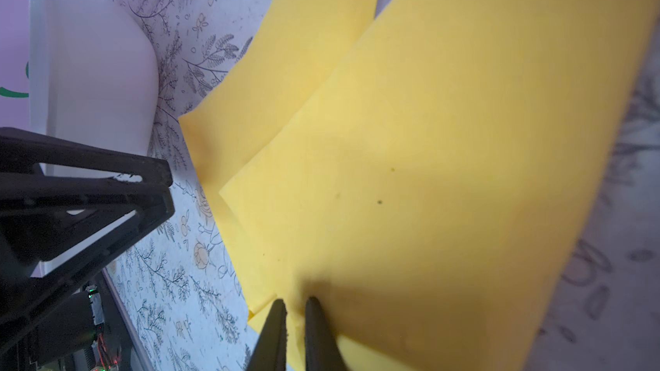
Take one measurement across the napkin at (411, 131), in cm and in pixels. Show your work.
Physical size ≈ 13.4 cm
Edge pixels: (232, 69), (595, 196)
Size in pixels = √((595 − 232)² + (196 − 69)²) = 385 px
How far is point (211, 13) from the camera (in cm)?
15.2
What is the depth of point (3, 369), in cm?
25.9
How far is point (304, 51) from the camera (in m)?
0.103
